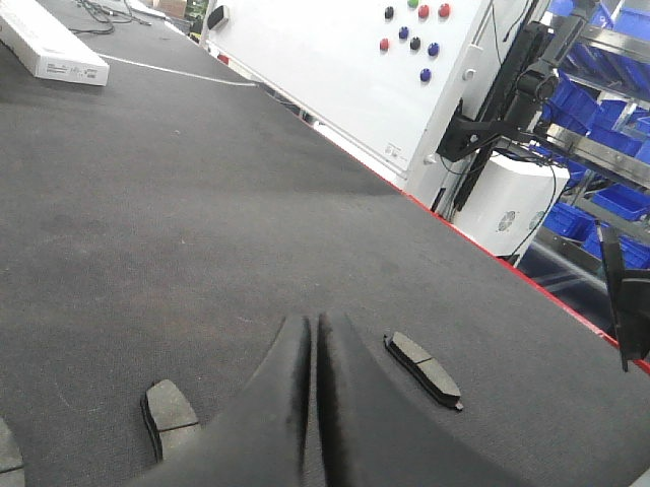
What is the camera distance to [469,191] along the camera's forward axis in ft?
4.955

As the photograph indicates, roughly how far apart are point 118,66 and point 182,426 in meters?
1.098

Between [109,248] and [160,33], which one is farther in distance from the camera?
[160,33]

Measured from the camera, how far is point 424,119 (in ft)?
3.841

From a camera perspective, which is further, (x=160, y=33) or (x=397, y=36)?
(x=160, y=33)

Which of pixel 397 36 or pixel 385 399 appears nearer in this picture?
pixel 385 399

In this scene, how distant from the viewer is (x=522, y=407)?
1.924ft

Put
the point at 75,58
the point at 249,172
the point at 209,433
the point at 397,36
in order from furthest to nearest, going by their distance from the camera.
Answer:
the point at 397,36 → the point at 75,58 → the point at 249,172 → the point at 209,433

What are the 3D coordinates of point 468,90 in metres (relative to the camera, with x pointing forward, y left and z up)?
(1.310, -0.401, 0.340)

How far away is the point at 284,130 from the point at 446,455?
4.079 feet

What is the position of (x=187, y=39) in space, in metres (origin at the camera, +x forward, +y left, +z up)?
(1.938, 0.492, 0.703)

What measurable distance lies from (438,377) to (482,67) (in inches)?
38.76

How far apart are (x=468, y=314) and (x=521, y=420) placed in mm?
194

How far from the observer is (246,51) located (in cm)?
173.4

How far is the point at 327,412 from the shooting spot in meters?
0.088

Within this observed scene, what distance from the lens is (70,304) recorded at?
0.474 m

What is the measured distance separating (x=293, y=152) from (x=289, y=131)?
17.1 centimetres

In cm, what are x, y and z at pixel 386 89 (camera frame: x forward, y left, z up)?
(126.0, -18.0, 33.1)

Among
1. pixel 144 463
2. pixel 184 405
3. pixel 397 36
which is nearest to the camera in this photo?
pixel 144 463

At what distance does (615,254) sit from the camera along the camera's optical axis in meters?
0.398

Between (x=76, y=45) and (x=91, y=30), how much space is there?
458 millimetres

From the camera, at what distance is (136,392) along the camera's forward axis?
415 millimetres

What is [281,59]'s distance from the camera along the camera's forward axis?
1585 millimetres
